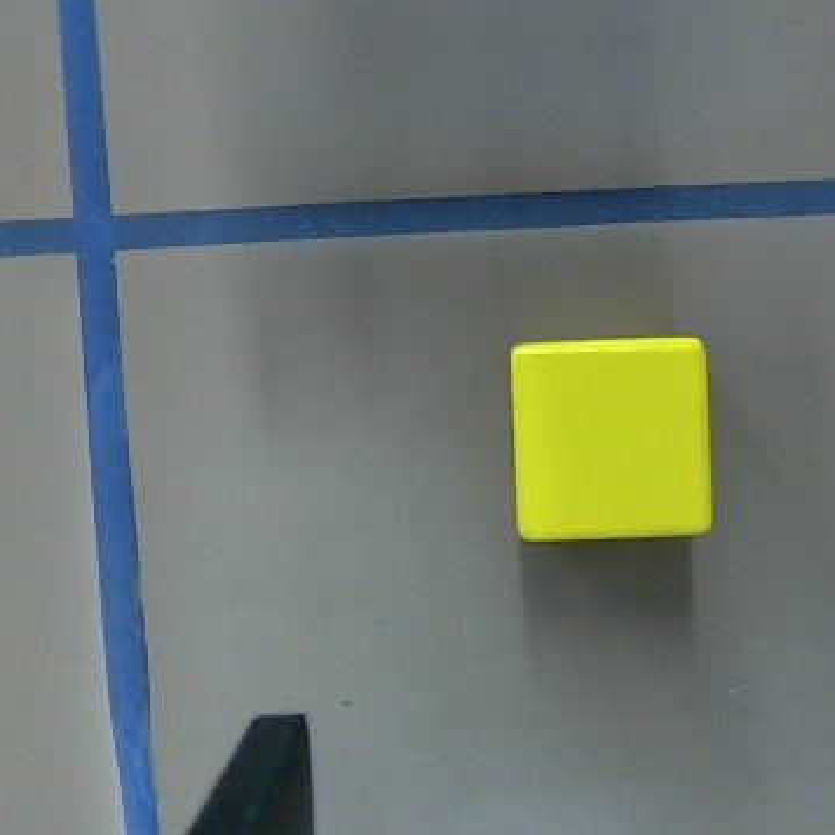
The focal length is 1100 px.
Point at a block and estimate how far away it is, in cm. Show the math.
Pixel: (608, 413)
Endpoints: (608, 341), (615, 538)
Size in the image = sqrt((615 - 608)**2 + (538 - 341)**2) = 197 px
True size ~ 5.0 cm
Depth = focal length * true size / size in the image = 1100 * 5.0 / 197 = 27.9 cm
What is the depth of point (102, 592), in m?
0.335
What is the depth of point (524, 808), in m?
0.344
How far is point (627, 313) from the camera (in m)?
0.331
